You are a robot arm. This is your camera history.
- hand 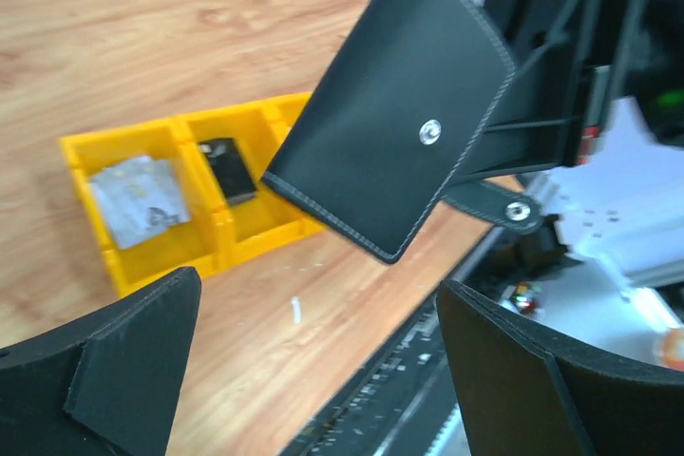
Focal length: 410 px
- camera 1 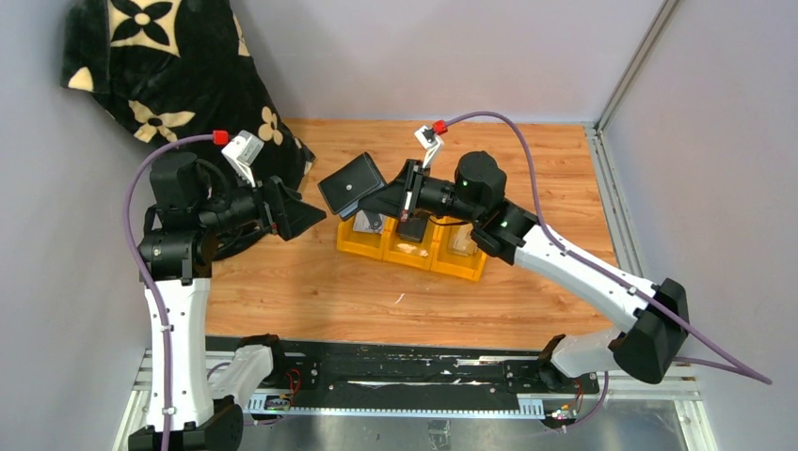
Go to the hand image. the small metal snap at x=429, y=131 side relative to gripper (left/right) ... Right.
